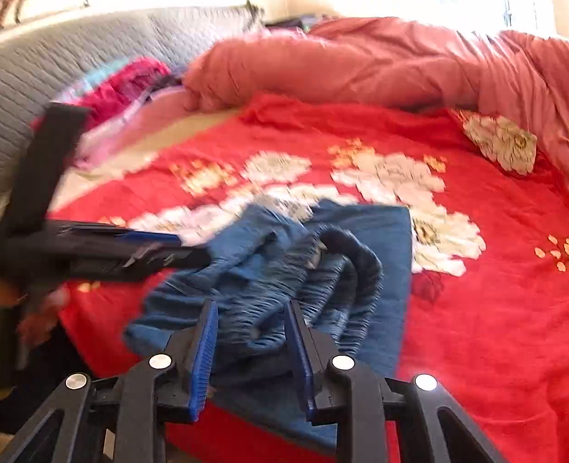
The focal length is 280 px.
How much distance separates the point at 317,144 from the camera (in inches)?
20.85

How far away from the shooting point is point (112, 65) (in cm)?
75.8

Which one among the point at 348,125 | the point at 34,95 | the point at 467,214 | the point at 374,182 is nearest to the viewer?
the point at 467,214

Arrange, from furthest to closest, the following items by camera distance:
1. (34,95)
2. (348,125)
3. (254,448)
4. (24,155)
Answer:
(34,95), (348,125), (254,448), (24,155)

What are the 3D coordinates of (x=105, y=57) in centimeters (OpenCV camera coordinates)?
(-74.7, -77.5, 86.0)

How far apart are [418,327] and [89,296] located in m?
0.32

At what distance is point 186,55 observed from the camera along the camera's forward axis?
4.053 feet

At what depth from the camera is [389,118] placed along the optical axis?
1.778 ft

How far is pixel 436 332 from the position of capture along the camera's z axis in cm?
18.3

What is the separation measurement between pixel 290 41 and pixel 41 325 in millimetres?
793

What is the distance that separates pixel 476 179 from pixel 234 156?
1.420ft

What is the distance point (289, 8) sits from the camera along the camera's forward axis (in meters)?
2.28

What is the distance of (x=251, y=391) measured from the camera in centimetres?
14.9

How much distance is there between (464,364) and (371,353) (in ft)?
0.25

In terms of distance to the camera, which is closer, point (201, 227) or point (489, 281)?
point (489, 281)

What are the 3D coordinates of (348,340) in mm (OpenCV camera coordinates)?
(42, 69, 167)

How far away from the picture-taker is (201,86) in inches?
33.92

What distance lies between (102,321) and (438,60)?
724mm

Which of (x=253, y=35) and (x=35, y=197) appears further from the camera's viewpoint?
(x=253, y=35)

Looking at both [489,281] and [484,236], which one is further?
[484,236]

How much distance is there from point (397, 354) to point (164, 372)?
0.15m

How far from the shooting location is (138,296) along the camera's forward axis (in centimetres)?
23.8

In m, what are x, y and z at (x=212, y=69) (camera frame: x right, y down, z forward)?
(-0.222, -0.536, 0.797)
